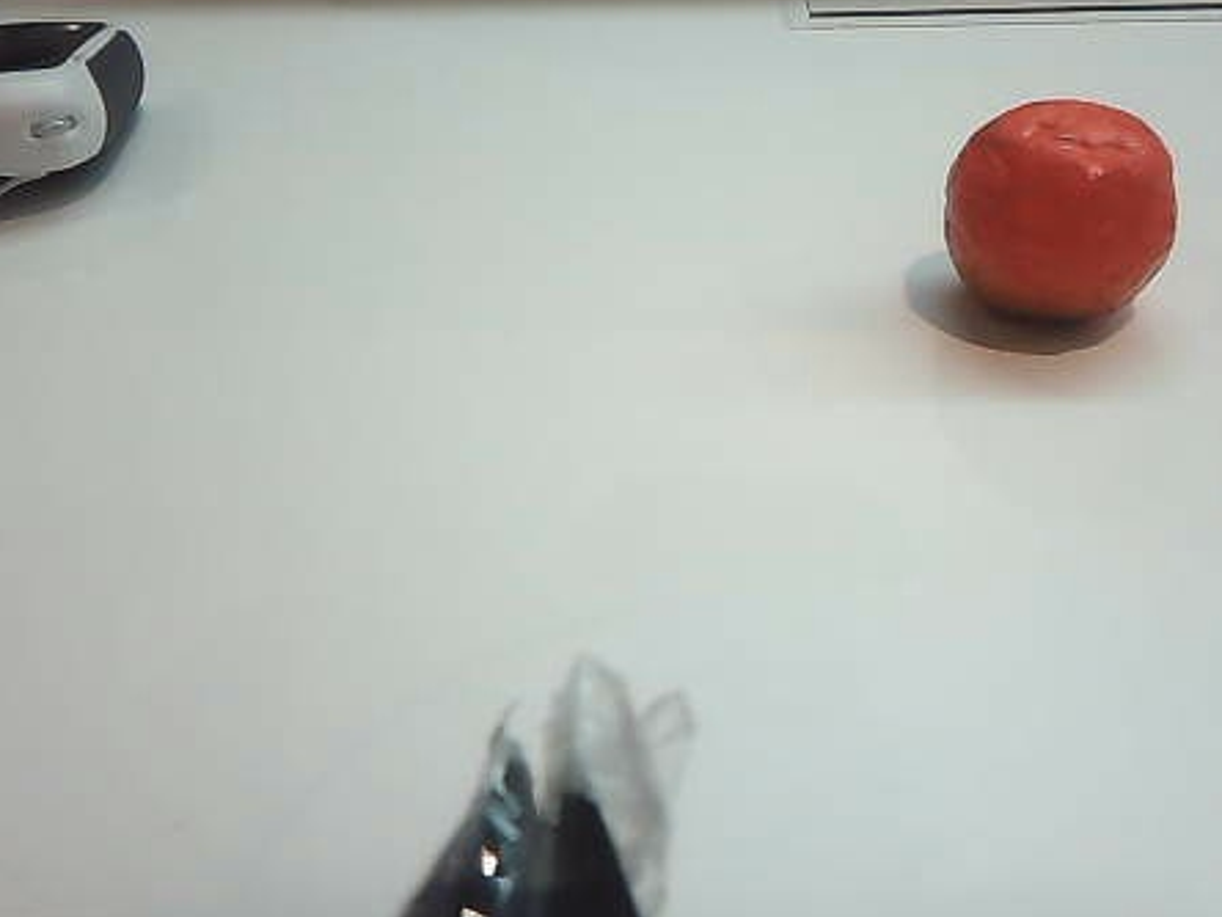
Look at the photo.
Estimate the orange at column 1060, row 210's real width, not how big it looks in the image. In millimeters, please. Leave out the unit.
72
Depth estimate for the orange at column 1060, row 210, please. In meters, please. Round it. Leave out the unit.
0.39
